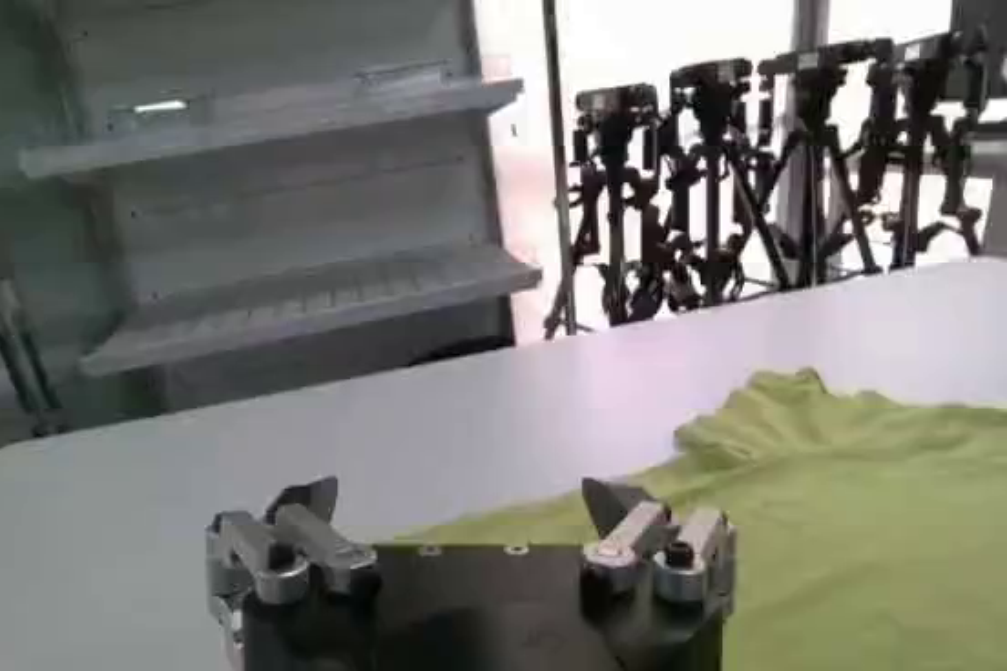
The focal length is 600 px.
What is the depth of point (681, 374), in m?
0.56
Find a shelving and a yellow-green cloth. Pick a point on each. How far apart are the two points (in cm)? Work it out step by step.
Shelving: pixel (263, 310), depth ≈ 124.5 cm
Yellow-green cloth: pixel (854, 480), depth ≈ 38.5 cm
Offset in the image plane ≈ 63.0 cm
Depth offset = 124.5 − 38.5 = 86.0 cm
Distance = √(offset in the image plane² + depth offset²) = √(63.0² + 86.0²) = 106.6 cm
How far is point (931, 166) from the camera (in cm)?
144.2
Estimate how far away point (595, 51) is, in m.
1.64
